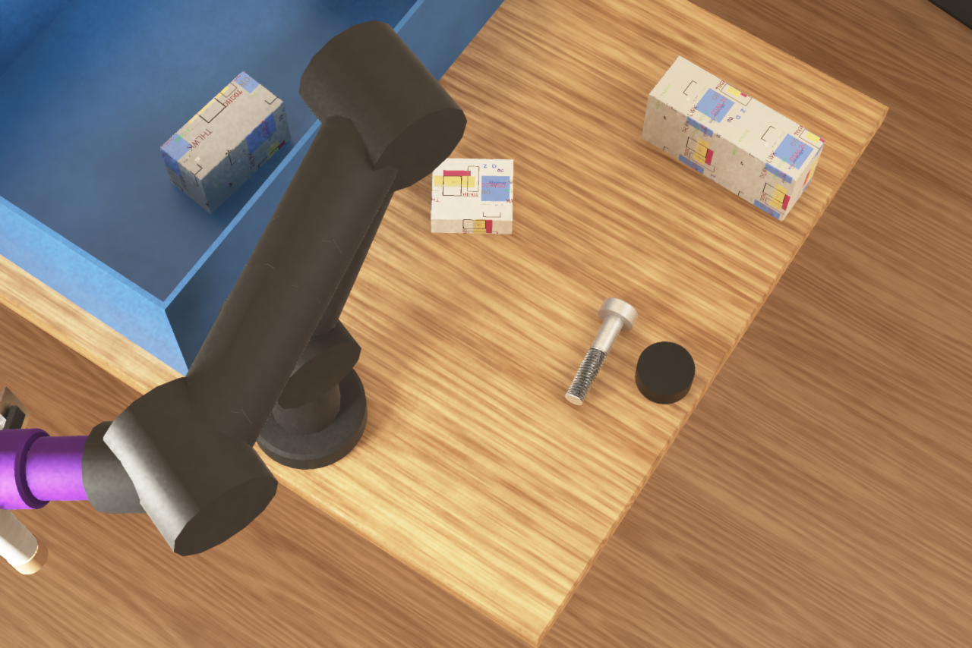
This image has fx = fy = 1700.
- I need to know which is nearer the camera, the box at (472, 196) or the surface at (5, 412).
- the surface at (5, 412)
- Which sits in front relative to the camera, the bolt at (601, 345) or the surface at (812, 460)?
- the bolt at (601, 345)
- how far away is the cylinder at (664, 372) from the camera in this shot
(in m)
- approx. 1.68 m
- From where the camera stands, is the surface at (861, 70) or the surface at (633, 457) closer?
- the surface at (633, 457)
